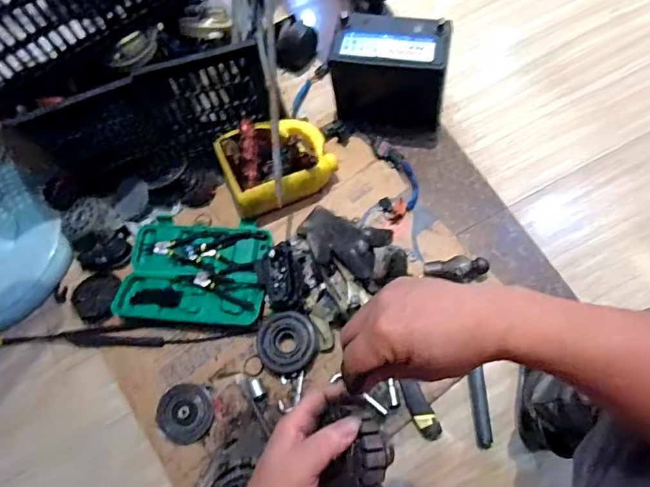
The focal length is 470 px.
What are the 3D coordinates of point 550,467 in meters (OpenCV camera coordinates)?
(0.378, 0.377, 0.779)

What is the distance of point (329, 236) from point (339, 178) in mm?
159

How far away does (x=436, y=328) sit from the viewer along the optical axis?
320 millimetres

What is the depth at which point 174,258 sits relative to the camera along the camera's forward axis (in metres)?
0.99

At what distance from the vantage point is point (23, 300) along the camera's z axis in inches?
39.83

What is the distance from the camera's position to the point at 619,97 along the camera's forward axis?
42.76 inches

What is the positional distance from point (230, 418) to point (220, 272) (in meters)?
0.28

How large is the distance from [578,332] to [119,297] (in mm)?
867

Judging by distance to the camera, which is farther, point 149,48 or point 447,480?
point 149,48

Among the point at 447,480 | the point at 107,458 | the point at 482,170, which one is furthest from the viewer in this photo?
the point at 482,170

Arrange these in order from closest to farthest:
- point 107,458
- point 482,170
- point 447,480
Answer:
1. point 447,480
2. point 107,458
3. point 482,170

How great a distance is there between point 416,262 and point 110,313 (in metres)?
0.62

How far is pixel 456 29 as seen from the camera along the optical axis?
125.3 centimetres

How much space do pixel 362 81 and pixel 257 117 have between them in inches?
9.71

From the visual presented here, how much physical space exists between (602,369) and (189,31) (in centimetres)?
101.3

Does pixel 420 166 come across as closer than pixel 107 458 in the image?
No

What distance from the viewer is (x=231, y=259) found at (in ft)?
3.25

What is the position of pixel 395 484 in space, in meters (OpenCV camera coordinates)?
(0.121, 0.412, 0.806)

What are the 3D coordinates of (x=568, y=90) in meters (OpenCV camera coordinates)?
(0.605, -0.381, 1.151)

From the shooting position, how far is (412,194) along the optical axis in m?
0.99

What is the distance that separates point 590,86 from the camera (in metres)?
1.13

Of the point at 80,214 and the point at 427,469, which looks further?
the point at 80,214

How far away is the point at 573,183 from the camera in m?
0.95
